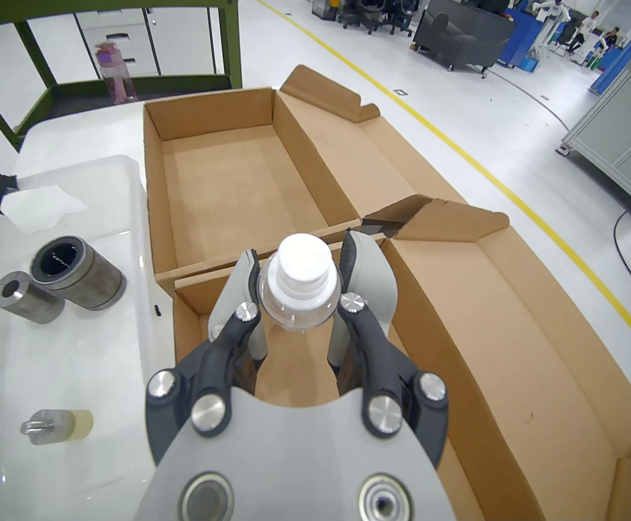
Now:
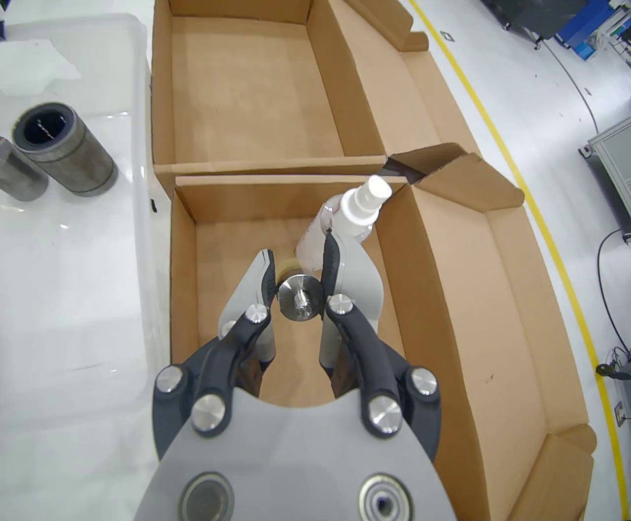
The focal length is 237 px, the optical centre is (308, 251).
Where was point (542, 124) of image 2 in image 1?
[512, 139]
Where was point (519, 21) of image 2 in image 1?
[461, 60]
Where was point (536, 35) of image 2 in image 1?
[480, 67]
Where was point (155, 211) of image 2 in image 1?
[158, 315]
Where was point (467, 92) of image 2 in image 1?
[432, 132]
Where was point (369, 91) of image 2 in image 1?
[334, 166]
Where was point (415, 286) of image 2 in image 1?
[422, 334]
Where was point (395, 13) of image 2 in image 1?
[344, 95]
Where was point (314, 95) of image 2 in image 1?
[290, 178]
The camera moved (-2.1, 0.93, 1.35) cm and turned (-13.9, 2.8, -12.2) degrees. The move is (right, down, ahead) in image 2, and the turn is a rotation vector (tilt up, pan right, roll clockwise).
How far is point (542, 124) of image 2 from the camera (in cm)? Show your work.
Match in image 1: (512, 139)
Lens distortion: too large to triangulate
Depth: about 175.6 cm
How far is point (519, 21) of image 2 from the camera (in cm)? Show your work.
Match in image 1: (461, 60)
Lens distortion: too large to triangulate
Depth: about 214.3 cm
